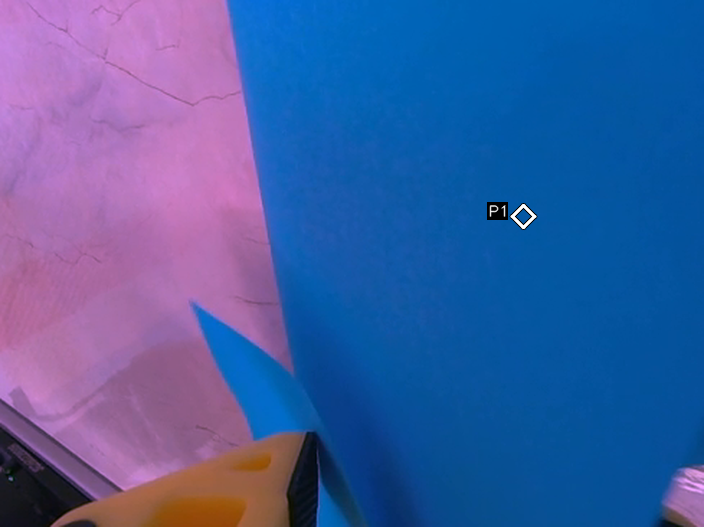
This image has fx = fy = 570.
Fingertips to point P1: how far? 4.8 cm.
